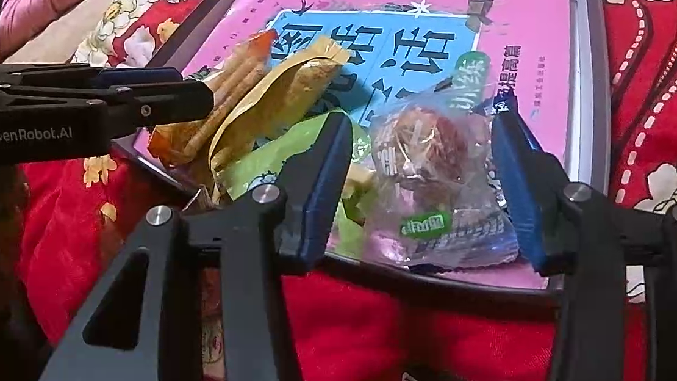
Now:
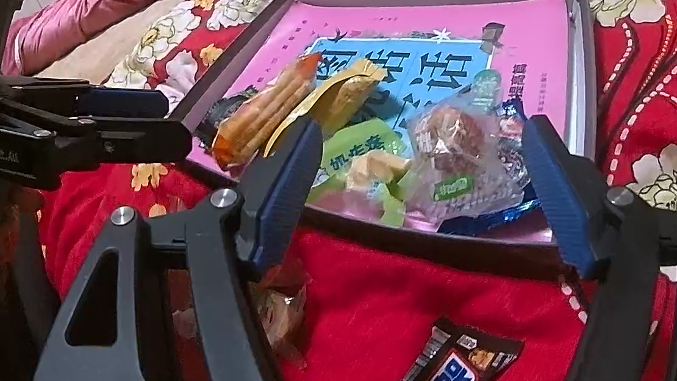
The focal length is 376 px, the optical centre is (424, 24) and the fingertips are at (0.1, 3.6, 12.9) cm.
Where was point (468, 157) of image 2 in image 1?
[446, 183]
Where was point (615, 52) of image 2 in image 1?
[625, 35]
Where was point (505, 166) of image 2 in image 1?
[494, 191]
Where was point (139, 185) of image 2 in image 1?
[90, 181]
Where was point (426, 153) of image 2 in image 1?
[389, 176]
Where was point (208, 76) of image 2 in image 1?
[160, 55]
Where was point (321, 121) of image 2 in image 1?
[276, 113]
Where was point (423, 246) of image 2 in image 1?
[393, 283]
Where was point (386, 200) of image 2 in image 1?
[343, 224]
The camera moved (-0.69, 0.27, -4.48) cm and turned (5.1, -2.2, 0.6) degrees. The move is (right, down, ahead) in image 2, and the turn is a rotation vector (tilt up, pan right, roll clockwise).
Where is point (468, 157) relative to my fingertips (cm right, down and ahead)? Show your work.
Same point in image 1: (446, 183)
Lens distortion: small
Without the rotation = (446, 183) rotated by (-5.1, 2.2, -0.6) degrees = (464, 224)
Parallax in y = 224 - 157 = 67 px
Pixels from centre = 224 - 24 = 200 px
Depth = (focal length * move down - pixels from centre * move ahead) / parallax = (376 * 0.27 - 200 * (-4.48)) / 67 = (101.52 - (-896)) / 67 = 997.52 / 67 = 14.9 cm
Right of the camera ~ 1.8 cm
Down from the camera ~ 5.6 cm
From the fingertips = (right, down, depth) - fingertips = (1.8, 5.6, 14.9) - (0.1, 3.6, 12.9) = (1.7, 2.0, 2.0) cm
Would the fingertips close on that exact spot? no
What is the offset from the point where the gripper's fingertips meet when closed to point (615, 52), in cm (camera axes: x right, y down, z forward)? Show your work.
Same point in image 1: (625, 35)
Lens distortion: significant, but it mostly cancels in the depth
Without the rotation = (625, 35) rotated by (-5.1, 2.2, -0.6) degrees = (646, 67)
Parallax in x = 646 - 615 = 31 px
Pixels from centre = 646 - 424 = 222 px
Depth = (focal length * move right - pixels from centre * move ahead) / parallax = (376 * (-0.69) - 222 * (-4.48)) / 31 = (-259.44 - (-994.56)) / 31 = 735.12 / 31 = 23.7 cm
Right of the camera ~ 13.3 cm
Down from the camera ~ 2.0 cm
From the fingertips = (right, down, depth) - fingertips = (13.3, 2.0, 23.7) - (0.1, 3.6, 12.9) = (13.2, -1.6, 10.8) cm
Would the fingertips close on that exact spot? no
